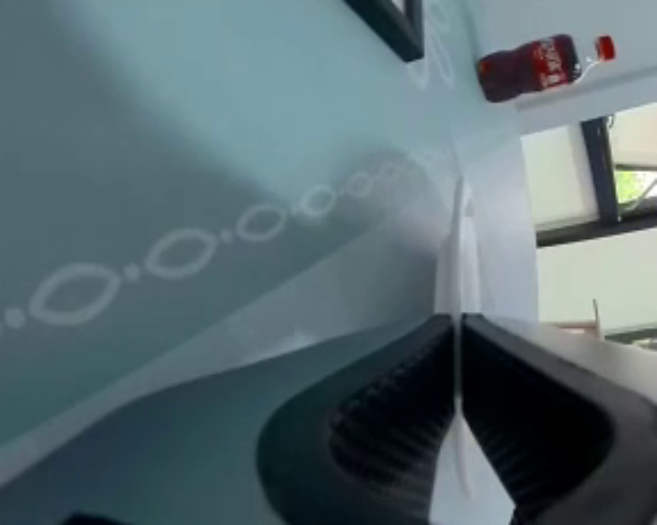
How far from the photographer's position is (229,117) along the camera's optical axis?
102 mm

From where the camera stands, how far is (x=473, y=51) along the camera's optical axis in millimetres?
317

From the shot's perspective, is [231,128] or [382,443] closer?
[382,443]

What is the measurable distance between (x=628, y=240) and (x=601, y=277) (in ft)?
1.380

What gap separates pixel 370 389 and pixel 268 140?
8.1 centimetres

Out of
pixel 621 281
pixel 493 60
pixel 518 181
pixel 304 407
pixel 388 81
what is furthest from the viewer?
pixel 621 281

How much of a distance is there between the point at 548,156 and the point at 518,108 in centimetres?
59.0

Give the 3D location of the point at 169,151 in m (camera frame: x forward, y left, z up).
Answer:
(0.089, 0.042, 0.026)

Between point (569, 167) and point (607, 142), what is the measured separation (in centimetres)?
21.3

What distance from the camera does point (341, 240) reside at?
5.44 inches

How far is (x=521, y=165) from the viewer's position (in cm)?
45.3

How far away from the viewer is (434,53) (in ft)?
0.740

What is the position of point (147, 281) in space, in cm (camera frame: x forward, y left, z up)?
(8.6, 4.3, -0.6)

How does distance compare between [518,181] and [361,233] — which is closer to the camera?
[361,233]

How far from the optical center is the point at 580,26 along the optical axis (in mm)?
521

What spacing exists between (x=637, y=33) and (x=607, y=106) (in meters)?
0.224

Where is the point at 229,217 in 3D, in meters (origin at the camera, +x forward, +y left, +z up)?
(0.103, 0.029, 0.012)

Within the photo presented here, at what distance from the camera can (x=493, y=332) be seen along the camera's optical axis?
0.298 feet

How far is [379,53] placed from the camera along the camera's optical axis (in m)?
0.166

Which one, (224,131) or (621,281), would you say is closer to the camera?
(224,131)

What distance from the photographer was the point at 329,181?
135 millimetres

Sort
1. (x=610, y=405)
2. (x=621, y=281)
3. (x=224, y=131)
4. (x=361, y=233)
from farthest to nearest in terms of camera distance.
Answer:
(x=621, y=281) → (x=361, y=233) → (x=224, y=131) → (x=610, y=405)

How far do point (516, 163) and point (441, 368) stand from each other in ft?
1.426
